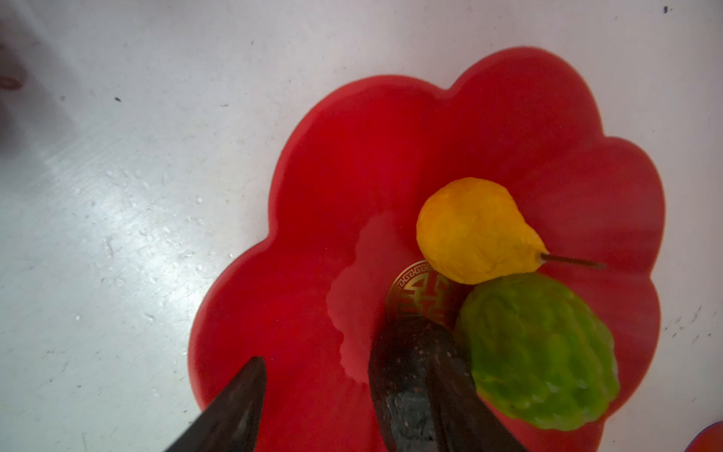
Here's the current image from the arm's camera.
What depth does the camera see the small yellow pear-shaped fruit located at 473,231 at? (in centimeters) 11.6 centimeters
How far back is the gold round emblem located at 418,298 relative to the spot at 584,155, as seen by the camera? (in centimeters) 4.1 centimeters
Answer this for the image: the spot at 138,18 closer to the camera than the spot at 456,39? Yes or no? Yes
Say the depth of the spot at 401,201. (in centimeters) 15.3 centimeters
Report the depth value at the spot at 155,387. (in centimeters) 14.4 centimeters
Judge whether the spot at 479,263 lies more than 30 centimeters away from the camera. Yes or no? No
What's the distance from my viewpoint to the spot at 54,186? (in centimeters) 11.9 centimeters
